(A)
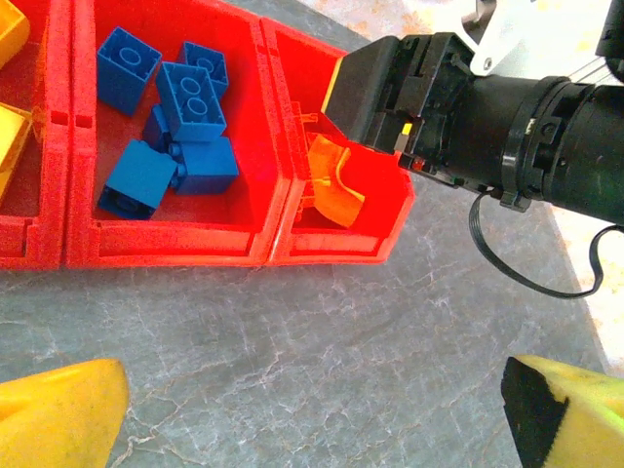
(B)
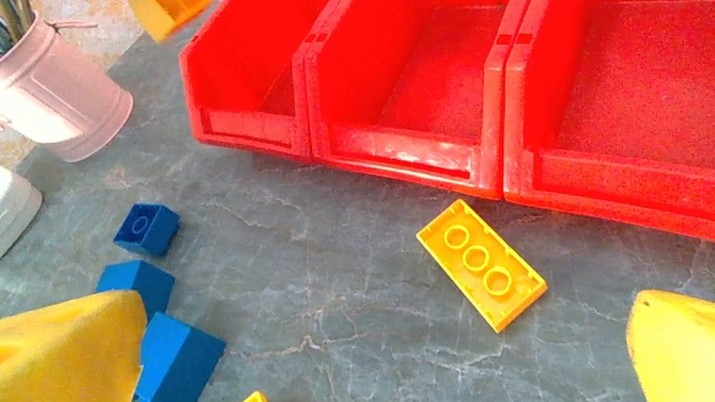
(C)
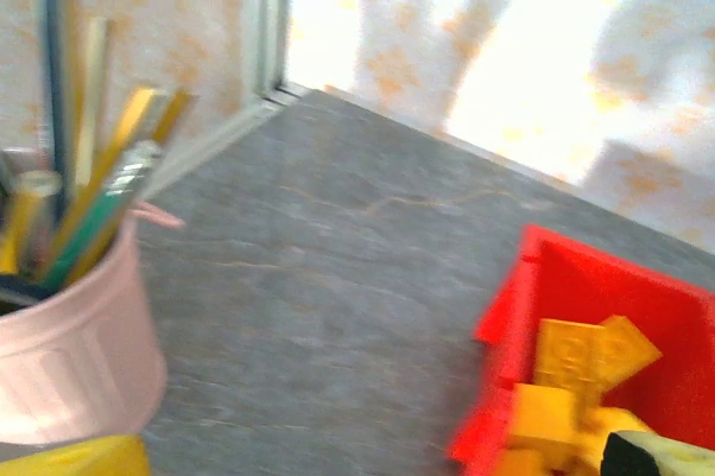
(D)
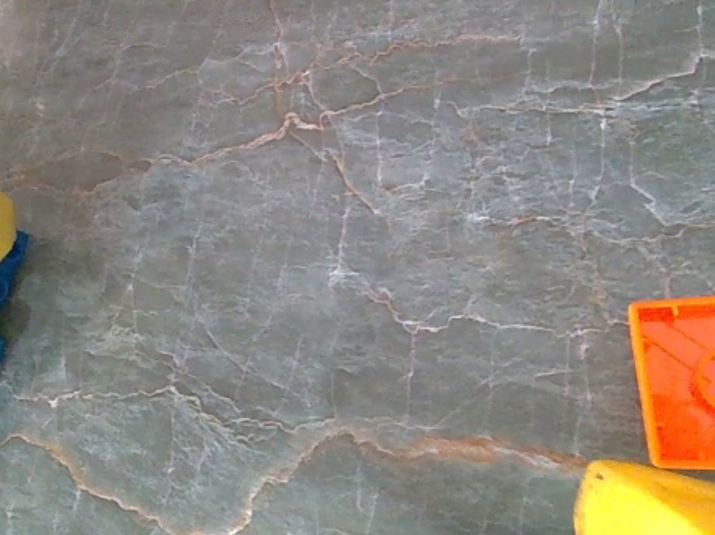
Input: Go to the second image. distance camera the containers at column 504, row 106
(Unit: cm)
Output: 22.1
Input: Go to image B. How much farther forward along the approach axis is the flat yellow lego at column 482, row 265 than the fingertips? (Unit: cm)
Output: 11.6
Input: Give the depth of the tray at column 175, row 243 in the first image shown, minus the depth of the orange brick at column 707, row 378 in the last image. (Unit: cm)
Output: 11.2
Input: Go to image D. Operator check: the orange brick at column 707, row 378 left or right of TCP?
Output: right
